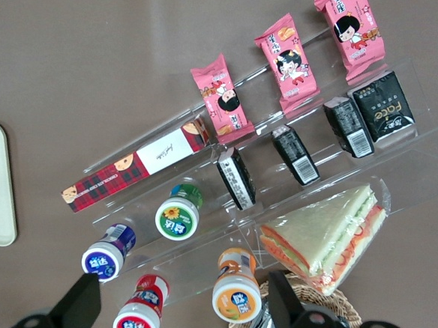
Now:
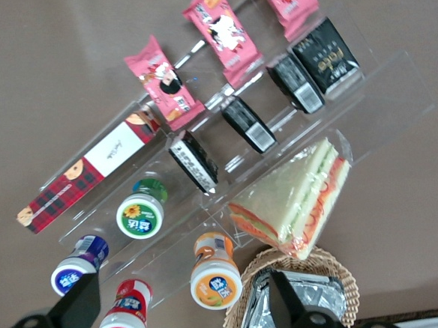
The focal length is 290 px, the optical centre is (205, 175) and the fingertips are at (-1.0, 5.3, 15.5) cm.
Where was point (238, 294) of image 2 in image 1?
[256, 313]
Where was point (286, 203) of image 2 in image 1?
[322, 239]
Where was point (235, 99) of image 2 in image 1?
[290, 130]
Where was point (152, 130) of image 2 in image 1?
[204, 141]
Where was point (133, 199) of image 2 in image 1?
[174, 202]
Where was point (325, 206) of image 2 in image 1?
[357, 249]
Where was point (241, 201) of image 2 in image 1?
[274, 225]
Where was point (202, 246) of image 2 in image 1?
[228, 260]
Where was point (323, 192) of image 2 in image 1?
[357, 236]
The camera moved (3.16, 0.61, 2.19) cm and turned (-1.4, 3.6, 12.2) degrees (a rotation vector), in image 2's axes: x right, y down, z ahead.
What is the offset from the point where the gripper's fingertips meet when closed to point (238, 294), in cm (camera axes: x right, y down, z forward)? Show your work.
Match in image 1: (256, 313)
Lens distortion: small
With the camera's turn undone = (256, 313) rotated by (1.4, -3.6, -12.2) degrees = (264, 291)
Disparity in x = 264 - 238 = 26 px
Pixels from centre = 264 - 205 = 59 px
Depth = (focal length × move right - pixels from centre × move ahead) / disparity = (290 × 3.16 - 59 × 2.19) / 26 = (916.4 - 129.21) / 26 = 787.19 / 26 = 30.3 cm
Right of the camera = (x - centre x) × depth / focal length = (238 - 205) × 30.3 / 290 = 3.4 cm
Down from the camera = (y - centre y) × depth / focal length = (294 - 175) × 30.3 / 290 = 12.4 cm
Offset = (right, down, depth) - fingertips = (3.4, 12.4, 30.3) - (-1.0, 5.3, 15.5) = (4.4, 7.1, 14.8) cm
Would the fingertips close on that exact spot? no
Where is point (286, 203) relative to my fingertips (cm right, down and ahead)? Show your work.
Match in image 1: (322, 239)
Lens distortion: small
With the camera's turn undone = (322, 239) rotated by (1.4, -3.6, -12.2) degrees = (311, 207)
Disparity in x = 311 - 286 = 25 px
Pixels from centre = 311 - 205 = 106 px
Depth = (focal length × move right - pixels from centre × move ahead) / disparity = (290 × 3.16 - 106 × 2.19) / 25 = (916.4 - 232.14) / 25 = 684.26 / 25 = 27.4 cm
Right of the camera ≈ 7.8 cm
Down from the camera ≈ 2.7 cm
Offset = (right, down, depth) - fingertips = (7.8, 2.7, 27.4) - (-1.0, 5.3, 15.5) = (8.8, -2.6, 11.9) cm
Would the fingertips close on that exact spot? no
